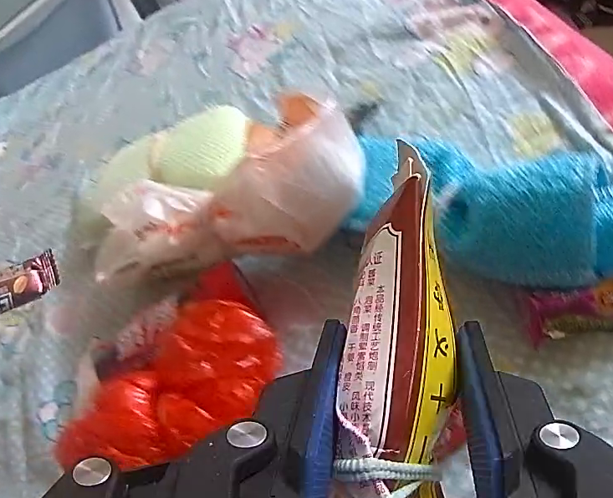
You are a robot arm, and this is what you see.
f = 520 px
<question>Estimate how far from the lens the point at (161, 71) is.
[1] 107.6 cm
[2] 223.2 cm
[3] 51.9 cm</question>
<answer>3</answer>
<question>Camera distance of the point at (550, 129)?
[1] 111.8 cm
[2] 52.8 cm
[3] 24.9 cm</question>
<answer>3</answer>
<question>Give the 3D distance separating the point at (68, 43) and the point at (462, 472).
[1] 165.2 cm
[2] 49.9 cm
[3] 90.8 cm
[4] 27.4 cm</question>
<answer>3</answer>
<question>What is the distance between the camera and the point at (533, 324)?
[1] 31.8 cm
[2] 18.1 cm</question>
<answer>2</answer>
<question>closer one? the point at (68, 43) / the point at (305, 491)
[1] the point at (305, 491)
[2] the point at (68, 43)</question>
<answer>1</answer>
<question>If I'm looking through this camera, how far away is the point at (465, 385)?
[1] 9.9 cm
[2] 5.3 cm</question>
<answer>1</answer>
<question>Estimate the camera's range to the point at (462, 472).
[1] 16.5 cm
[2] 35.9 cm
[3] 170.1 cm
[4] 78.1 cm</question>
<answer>1</answer>
